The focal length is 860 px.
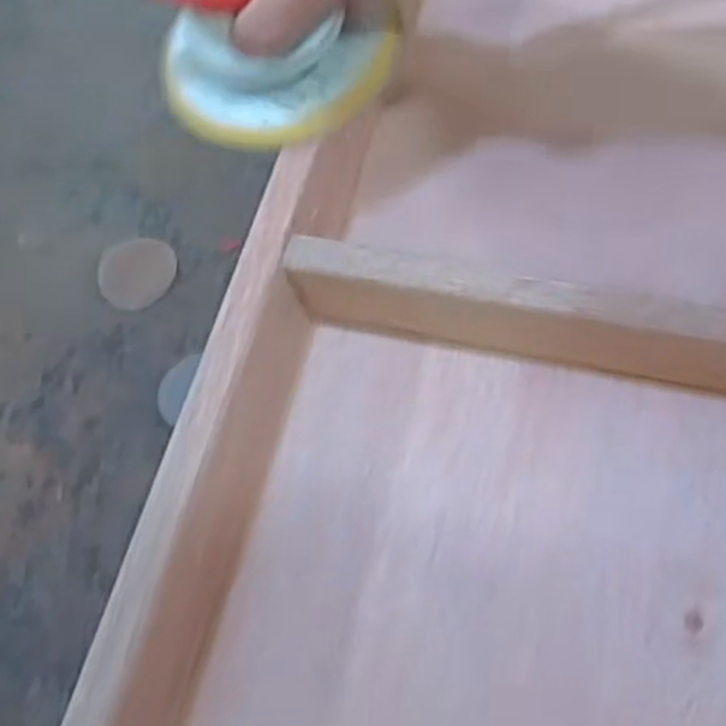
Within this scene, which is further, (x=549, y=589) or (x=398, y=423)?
(x=398, y=423)

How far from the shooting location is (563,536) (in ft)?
1.242

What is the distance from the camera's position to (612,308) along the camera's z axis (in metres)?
0.350

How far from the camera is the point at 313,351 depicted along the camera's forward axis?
437 mm

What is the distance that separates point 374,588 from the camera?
389 millimetres

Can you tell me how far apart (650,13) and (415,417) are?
26.8 centimetres

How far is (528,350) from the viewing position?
0.404 metres

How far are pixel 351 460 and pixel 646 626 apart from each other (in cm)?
15.1

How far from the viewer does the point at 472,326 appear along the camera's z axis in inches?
15.84

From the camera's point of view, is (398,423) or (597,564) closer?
(597,564)

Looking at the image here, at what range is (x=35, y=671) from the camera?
47.84 inches

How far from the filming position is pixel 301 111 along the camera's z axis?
0.399m

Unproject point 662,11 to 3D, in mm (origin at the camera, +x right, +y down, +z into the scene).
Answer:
(174, -203, 458)

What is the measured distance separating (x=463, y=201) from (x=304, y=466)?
15.5 centimetres

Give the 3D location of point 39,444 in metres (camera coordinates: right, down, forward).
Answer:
(-0.435, 0.105, 1.314)

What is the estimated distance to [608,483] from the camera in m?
0.382

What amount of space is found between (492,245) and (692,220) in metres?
0.105

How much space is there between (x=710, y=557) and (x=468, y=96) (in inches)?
10.63

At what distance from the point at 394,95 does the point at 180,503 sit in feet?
0.805

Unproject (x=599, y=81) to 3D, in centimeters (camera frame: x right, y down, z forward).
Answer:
(13.4, -15.8, 45.4)
